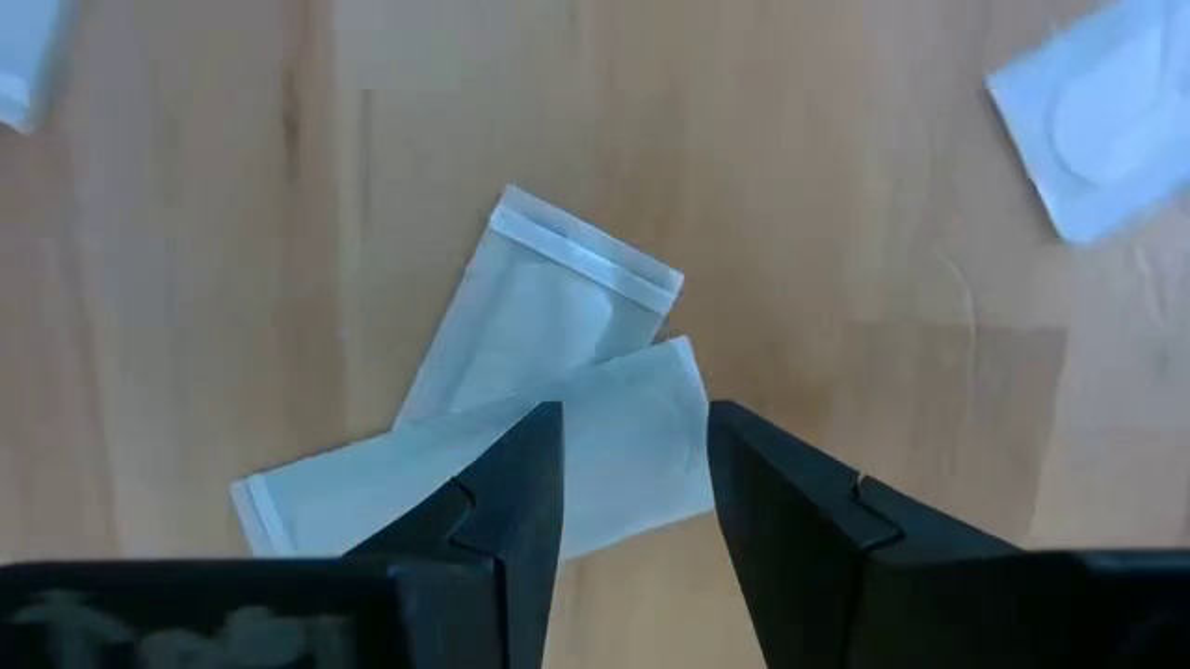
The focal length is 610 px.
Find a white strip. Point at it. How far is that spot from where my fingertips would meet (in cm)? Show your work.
Where the fingertips would meet: pixel (650, 433), depth ≈ 10.9 cm
White strip: pixel (510, 223), depth ≈ 10.4 cm
Forward = object depth - fingertip depth = 10.4 - 10.9 = -0.5 cm
Right of the fingertips ≈ -2.5 cm
Down from the fingertips ≈ -3.7 cm
Straight-line distance = sqrt(forward^2 + right^2 + down^2) = sqrt((-0.5)^2 + (-2.5)^2 + (-3.7)^2) = 4.5 cm
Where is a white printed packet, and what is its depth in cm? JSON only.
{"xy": [1092, 93], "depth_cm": 10.2}
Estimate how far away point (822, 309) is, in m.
0.108
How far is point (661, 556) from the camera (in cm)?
11.7
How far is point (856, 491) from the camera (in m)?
0.072
